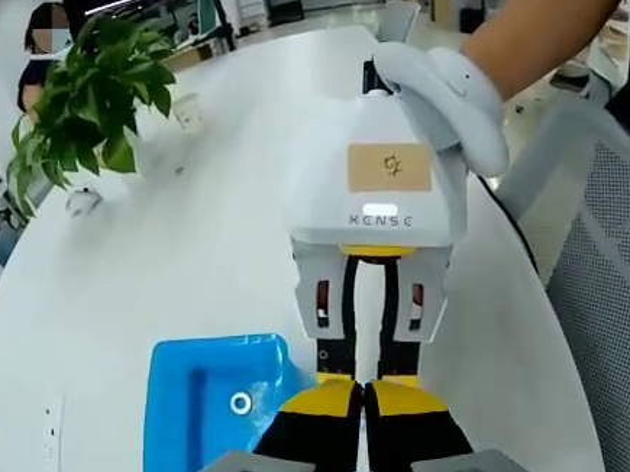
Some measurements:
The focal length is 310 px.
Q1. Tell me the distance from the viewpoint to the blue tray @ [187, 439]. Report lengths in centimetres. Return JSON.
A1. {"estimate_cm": 20.7}

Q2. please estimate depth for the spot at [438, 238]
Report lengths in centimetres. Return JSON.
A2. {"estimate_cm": 9.1}

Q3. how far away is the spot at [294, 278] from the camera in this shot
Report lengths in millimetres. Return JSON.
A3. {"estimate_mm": 309}

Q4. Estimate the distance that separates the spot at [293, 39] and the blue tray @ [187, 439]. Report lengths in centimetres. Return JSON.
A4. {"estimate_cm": 148.6}

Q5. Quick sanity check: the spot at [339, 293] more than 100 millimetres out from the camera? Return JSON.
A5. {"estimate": true}

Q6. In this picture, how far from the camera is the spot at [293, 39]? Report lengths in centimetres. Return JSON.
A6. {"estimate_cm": 122.4}

